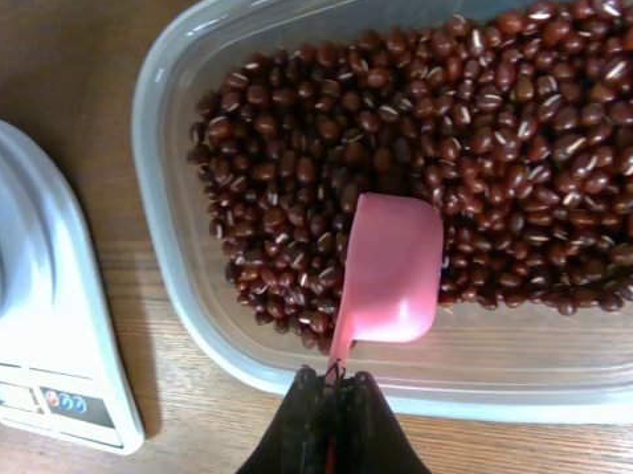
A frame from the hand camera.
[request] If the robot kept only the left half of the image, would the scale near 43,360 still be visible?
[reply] yes
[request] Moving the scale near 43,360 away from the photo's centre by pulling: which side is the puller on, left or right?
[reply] left
